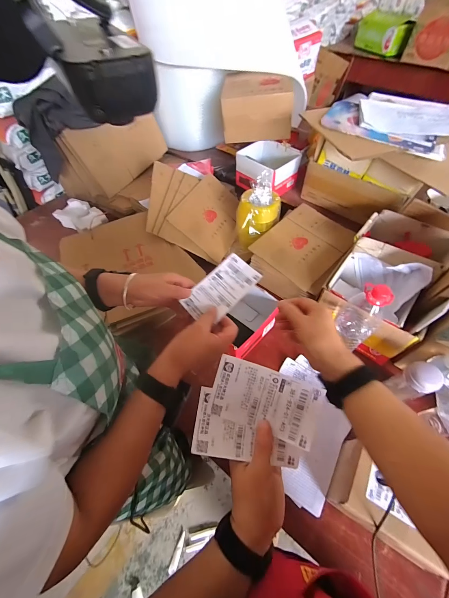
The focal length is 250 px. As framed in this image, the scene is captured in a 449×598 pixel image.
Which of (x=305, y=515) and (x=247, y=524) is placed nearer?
(x=247, y=524)

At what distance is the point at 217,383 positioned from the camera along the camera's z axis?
0.315 metres

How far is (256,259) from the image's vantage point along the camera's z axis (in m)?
0.805

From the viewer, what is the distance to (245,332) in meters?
0.762

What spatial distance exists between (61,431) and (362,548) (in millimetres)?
663

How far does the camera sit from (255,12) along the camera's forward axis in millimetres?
962

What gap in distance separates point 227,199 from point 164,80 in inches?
23.48

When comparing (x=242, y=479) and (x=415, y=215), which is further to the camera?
(x=415, y=215)

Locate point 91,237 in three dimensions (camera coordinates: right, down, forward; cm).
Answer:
(-48.7, -22.4, 90.9)

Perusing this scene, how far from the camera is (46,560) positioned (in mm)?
197

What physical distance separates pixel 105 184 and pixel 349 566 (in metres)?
1.396

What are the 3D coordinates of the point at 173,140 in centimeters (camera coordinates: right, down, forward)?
(-25.4, -78.5, 122.2)

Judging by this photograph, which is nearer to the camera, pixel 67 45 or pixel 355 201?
pixel 67 45

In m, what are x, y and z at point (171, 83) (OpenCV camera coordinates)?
(-0.228, -0.927, 1.063)

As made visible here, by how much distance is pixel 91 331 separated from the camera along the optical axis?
28.4 centimetres

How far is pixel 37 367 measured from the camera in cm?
20.1

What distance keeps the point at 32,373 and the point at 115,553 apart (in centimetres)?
119.4

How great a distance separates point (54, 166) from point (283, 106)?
36.33 inches

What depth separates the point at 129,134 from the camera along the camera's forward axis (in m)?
1.073

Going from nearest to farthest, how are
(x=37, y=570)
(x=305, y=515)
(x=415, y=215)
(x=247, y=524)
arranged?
(x=37, y=570) → (x=247, y=524) → (x=305, y=515) → (x=415, y=215)

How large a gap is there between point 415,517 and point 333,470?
15.16 inches

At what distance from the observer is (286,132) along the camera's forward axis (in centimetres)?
96.0

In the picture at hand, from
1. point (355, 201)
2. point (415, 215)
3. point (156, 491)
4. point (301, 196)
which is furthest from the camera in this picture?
point (301, 196)
